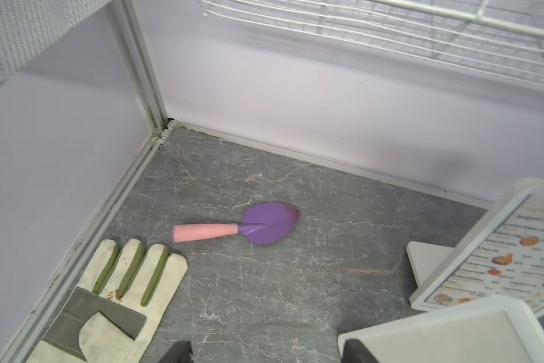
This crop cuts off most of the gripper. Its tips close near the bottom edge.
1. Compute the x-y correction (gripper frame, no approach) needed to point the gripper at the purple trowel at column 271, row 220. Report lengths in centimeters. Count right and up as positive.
1.8, -11.2
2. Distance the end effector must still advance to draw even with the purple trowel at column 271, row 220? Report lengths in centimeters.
31.8
